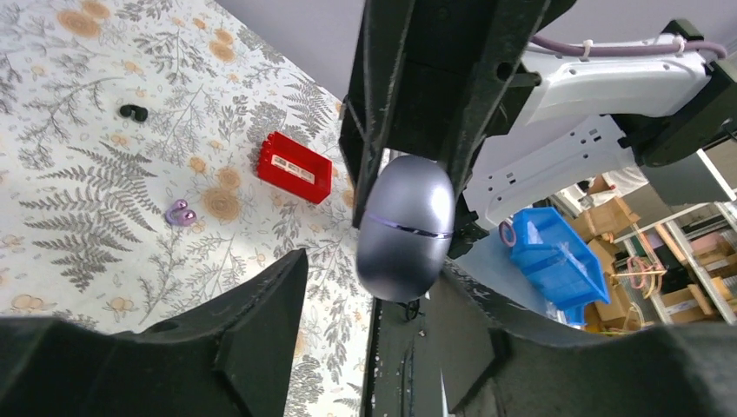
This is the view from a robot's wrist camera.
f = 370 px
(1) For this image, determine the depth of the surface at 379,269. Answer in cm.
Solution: 10.8 cm
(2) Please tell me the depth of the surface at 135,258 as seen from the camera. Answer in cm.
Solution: 34.2 cm
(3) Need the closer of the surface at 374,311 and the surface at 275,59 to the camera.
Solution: the surface at 374,311
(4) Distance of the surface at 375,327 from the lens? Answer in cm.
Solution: 49.7 cm
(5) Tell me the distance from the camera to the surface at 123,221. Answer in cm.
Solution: 35.1 cm
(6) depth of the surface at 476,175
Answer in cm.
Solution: 87.4 cm
